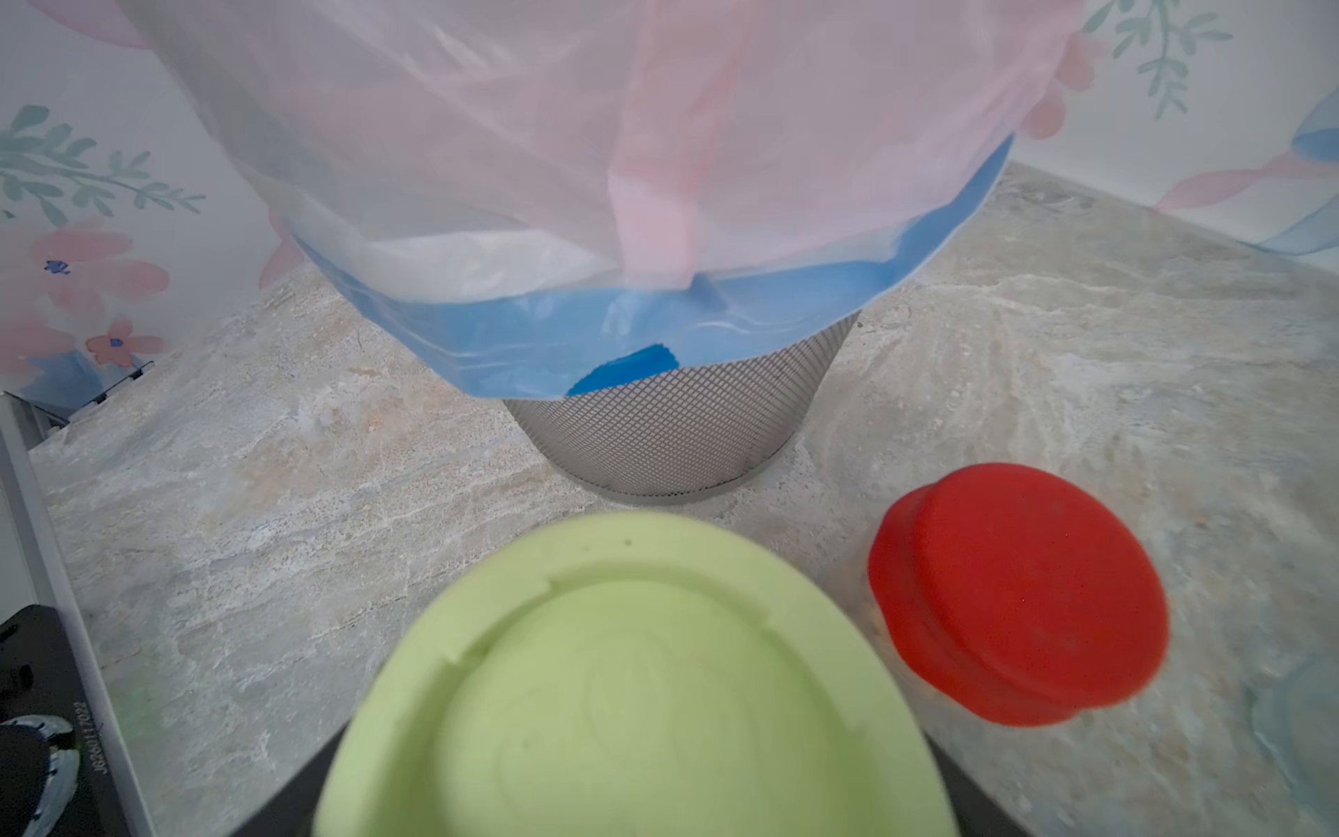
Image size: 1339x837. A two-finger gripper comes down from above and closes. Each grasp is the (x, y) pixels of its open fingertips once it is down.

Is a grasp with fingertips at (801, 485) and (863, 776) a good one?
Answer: No

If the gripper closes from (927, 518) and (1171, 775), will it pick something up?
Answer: No

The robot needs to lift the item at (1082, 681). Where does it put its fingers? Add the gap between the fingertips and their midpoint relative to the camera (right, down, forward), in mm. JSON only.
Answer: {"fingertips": [[900, 473], [1071, 755]], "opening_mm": 90, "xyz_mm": [116, 57, 162]}

